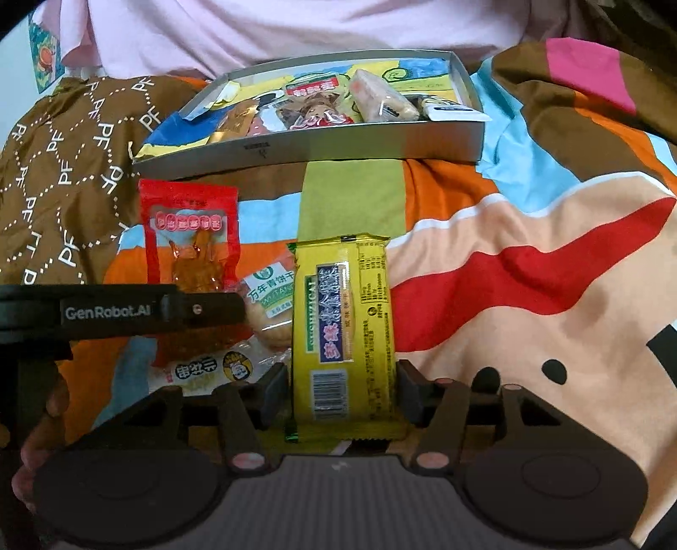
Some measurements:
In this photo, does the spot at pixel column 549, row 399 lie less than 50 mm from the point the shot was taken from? nope
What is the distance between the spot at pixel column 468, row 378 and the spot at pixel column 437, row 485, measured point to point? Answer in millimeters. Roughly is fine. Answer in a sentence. The 3D distance between the spot at pixel column 468, row 378 and the spot at pixel column 437, row 485 comes to 90 mm.
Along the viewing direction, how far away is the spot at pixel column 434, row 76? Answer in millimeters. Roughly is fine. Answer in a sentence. The z-distance from the camera to the spot at pixel column 434, row 76 is 317 mm.
